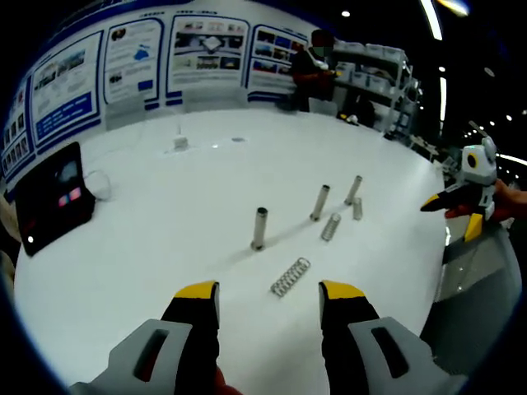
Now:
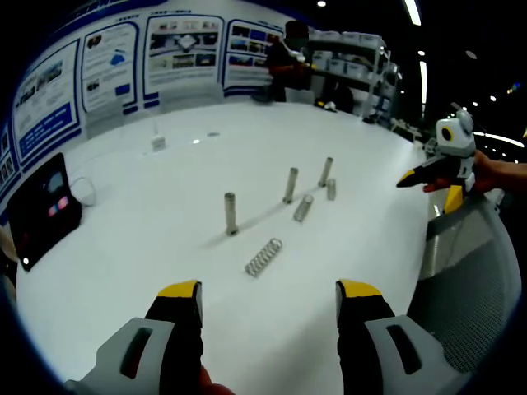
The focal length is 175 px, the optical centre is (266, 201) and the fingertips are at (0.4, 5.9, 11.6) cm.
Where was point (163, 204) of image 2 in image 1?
[184, 209]
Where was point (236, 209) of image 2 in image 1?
[267, 224]
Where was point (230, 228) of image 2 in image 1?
[257, 243]
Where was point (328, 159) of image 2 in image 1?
[357, 177]
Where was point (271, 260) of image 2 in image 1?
[298, 280]
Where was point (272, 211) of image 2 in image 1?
[299, 227]
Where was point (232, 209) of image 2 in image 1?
[263, 224]
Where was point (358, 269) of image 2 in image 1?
[379, 292]
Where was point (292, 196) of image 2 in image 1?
[320, 213]
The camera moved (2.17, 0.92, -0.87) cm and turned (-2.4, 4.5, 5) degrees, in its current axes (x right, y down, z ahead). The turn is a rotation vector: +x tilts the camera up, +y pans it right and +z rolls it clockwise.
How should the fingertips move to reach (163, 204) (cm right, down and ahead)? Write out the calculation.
In image 1: (184, 209)
Lens distortion: too large to triangulate
Estimated depth ~ 23.8 cm
Right of the camera ~ -15.9 cm
Down from the camera ~ 0.4 cm
Offset = (right, down, depth) - fingertips = (-15.9, 0.4, 23.8) - (0.4, 5.9, 11.6) = (-16.3, -5.5, 12.2) cm
Between the fingers? no
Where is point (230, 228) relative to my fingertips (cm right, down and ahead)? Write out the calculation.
In image 1: (257, 243)
Lens distortion: small
Corrected for the turn = (257, 243) rotated by (2.4, -4.5, -5) degrees = (247, 237)
Shift in x = 247 - 230 = 17 px
Pixels from centre = 247 - 266 = -19 px
Depth = (focal length * move right - pixels from centre * move ahead) / shift = (175 * 2.17 - (-19) * (-0.87)) / 17 = (379.75 - 16.53) / 17 = 363.22 / 17 = 21.4 cm
Right of the camera = (x - centre x) * depth / focal length = (230 - 266) * 21.4 / 175 = -4.4 cm
Down from the camera = (y - centre y) * depth / focal length = (228 - 201) * 21.4 / 175 = 3.3 cm
Offset = (right, down, depth) - fingertips = (-4.4, 3.3, 21.4) - (0.4, 5.9, 11.6) = (-4.8, -2.6, 9.8) cm
Between the fingers? no
